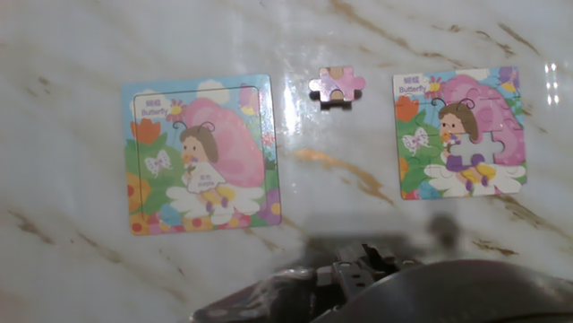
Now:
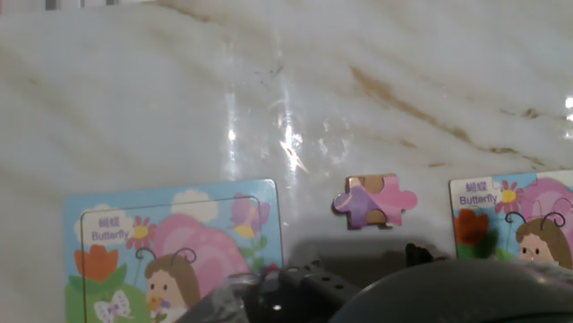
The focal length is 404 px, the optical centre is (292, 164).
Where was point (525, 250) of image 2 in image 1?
[444, 125]
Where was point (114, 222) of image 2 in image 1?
[157, 103]
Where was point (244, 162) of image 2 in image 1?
[248, 62]
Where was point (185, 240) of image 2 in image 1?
[207, 116]
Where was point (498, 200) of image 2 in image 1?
[426, 90]
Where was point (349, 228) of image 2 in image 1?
[321, 108]
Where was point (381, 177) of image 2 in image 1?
[342, 67]
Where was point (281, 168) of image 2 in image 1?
[274, 66]
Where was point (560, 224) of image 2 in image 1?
[470, 107]
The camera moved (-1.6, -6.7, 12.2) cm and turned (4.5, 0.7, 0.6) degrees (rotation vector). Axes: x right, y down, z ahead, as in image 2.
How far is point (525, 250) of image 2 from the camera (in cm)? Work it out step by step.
Match in image 1: (444, 125)
Lens distortion: small
Corrected for the turn = (444, 125) rotated by (-4.5, -0.7, -0.6) degrees = (437, 155)
Disparity in y = 155 − 250 = -95 px
Pixels from centre = 155 − 164 = -9 px
Depth = (focal length × move down − pixels from centre × move ahead) / disparity = (404 × (-6.7) − (-9) × 12.2) / (-95) = (-2706.8 − (-109.8)) / (-95) = -2597 / (-95) = 27.3 cm
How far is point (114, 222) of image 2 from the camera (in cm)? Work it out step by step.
Match in image 1: (157, 103)
Lens distortion: small
Corrected for the turn = (157, 103) rotated by (-4.5, -0.7, -0.6) degrees = (152, 136)
Disparity in y = 136 − 222 = -86 px
Pixels from centre = 136 − 164 = -28 px
Depth = (focal length × move down − pixels from centre × move ahead) / disparity = (404 × (-6.7) − (-28) × 12.2) / (-86) = (-2706.8 − (-341.6)) / (-86) = -2365.2 / (-86) = 27.5 cm
